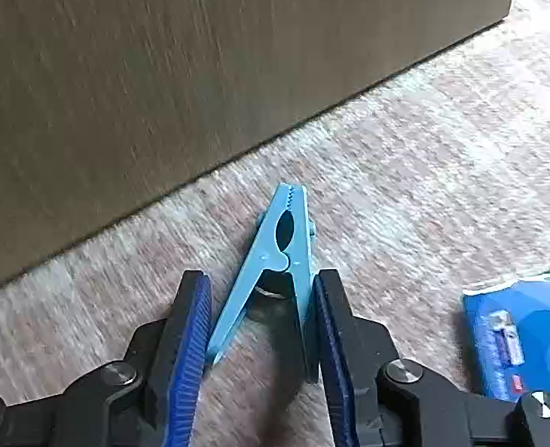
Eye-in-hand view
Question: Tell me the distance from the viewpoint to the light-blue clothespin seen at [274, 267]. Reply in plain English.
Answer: Looking through the camera, the light-blue clothespin seen at [274, 267] is about 12.3 cm away.

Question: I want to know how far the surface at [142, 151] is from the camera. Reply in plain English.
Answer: From the lens, the surface at [142, 151] is about 12.2 cm away.

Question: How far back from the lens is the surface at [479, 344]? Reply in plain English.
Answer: The surface at [479, 344] sits 11.9 cm from the camera.

